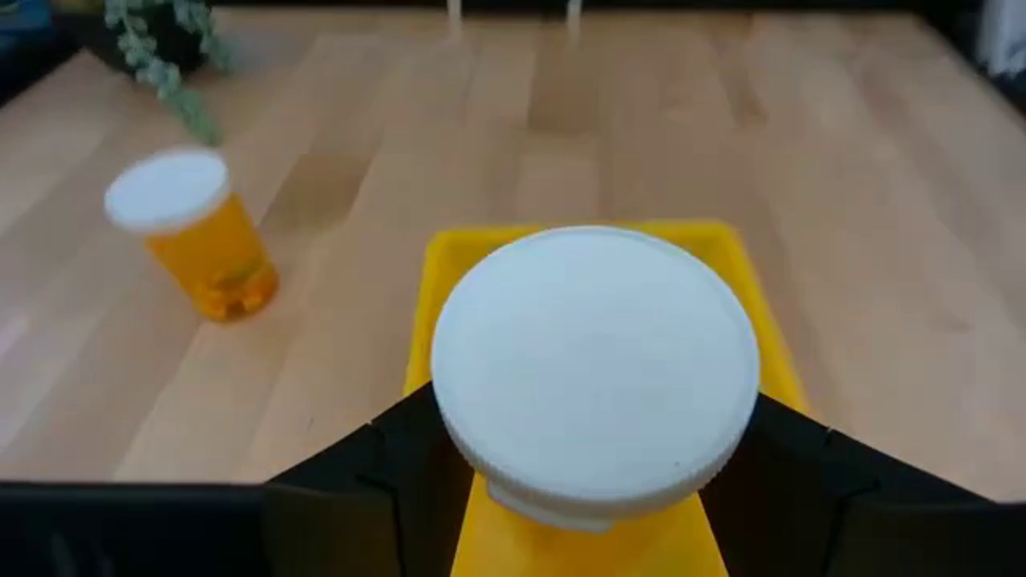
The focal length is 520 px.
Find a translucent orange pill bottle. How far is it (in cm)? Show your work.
Location: (172, 202)
Edge pixels: (151, 157), (228, 320)
Apparent size = sqrt((228 - 151)**2 + (320 - 157)**2) = 180 px
Physical size ~ 7.6 cm
Depth = focal length * physical size / apparent size = 520 * 7.6 / 180 = 22.0 cm
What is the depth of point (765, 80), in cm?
38.7
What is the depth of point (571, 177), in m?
0.313
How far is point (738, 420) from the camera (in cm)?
7.2
